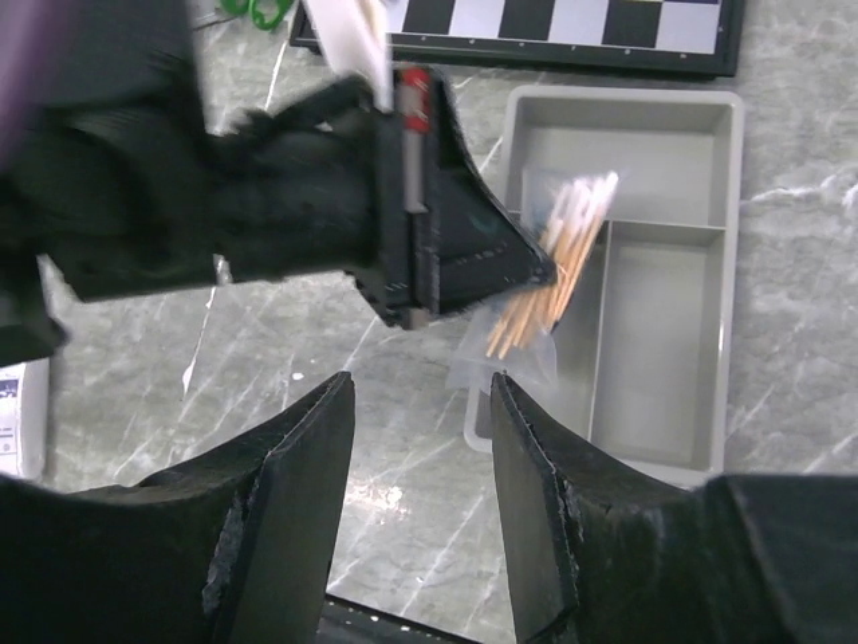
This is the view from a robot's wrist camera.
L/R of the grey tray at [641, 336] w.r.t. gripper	right
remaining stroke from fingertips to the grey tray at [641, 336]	127 mm
